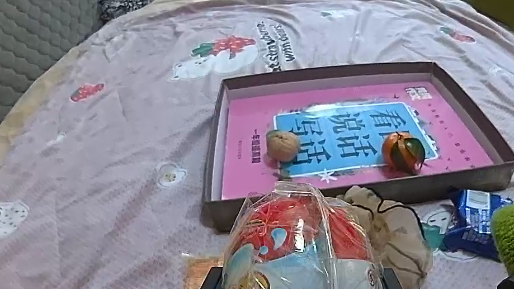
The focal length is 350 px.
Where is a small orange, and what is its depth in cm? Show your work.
Pixel: (403, 151)
Edge pixels: (381, 153), (424, 153)
Apparent size = 424 − 381 = 43 px
Physical size ≈ 4.2 cm
Depth = focal length × physical size / apparent size = 350 × 4.2 / 43 = 34.2 cm
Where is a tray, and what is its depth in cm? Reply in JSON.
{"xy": [479, 117], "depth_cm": 35.8}
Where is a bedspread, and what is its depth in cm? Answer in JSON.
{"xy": [59, 223], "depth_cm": 29.4}
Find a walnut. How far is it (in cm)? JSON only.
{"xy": [283, 145], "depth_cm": 33.8}
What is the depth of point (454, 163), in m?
0.33
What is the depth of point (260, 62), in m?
0.52
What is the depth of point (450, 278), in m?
0.23
